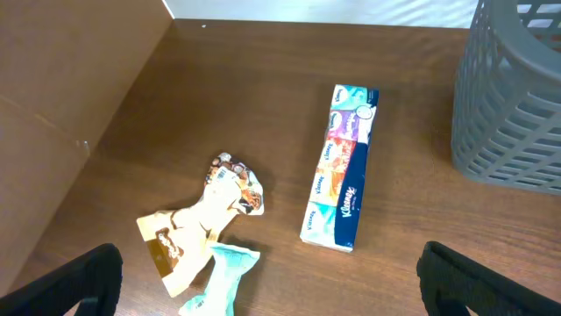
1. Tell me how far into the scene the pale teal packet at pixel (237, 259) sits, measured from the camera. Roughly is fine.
43cm
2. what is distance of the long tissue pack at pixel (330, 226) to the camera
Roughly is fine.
39cm
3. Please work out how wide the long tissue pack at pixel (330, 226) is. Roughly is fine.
7cm
